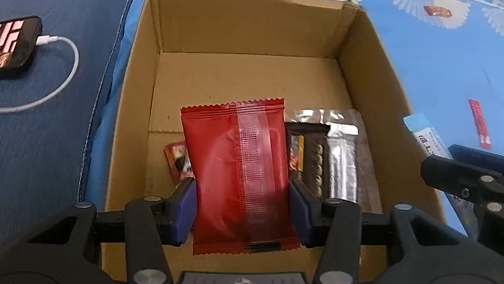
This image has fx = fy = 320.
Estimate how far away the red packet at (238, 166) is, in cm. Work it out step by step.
True size ≈ 7.6 cm
Edge pixels: (233, 102), (246, 252)
Apparent size = sqrt((246 - 233)^2 + (252 - 102)^2) = 151 px
Distance = focal length * true size / apparent size = 320 * 7.6 / 151 = 16.1 cm
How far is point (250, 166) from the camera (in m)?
0.154
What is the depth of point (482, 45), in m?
0.569
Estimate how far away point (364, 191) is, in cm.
33.7
